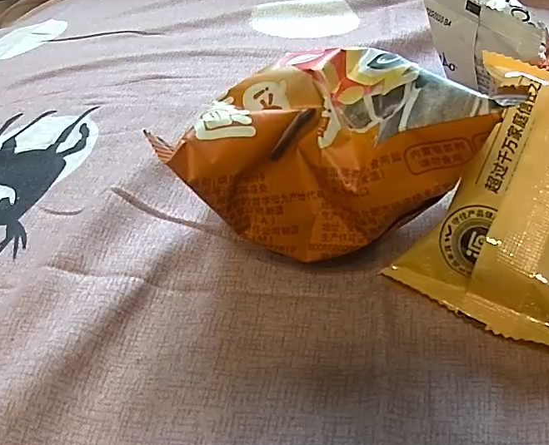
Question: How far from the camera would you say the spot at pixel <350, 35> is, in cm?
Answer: 29.1 cm

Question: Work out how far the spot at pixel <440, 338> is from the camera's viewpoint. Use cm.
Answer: 12.9 cm

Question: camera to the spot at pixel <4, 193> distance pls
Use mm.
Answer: 189 mm

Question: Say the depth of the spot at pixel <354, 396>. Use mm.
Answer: 117 mm

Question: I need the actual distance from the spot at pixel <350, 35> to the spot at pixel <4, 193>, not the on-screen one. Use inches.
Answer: 8.2 in

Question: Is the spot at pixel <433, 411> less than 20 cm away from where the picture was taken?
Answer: yes

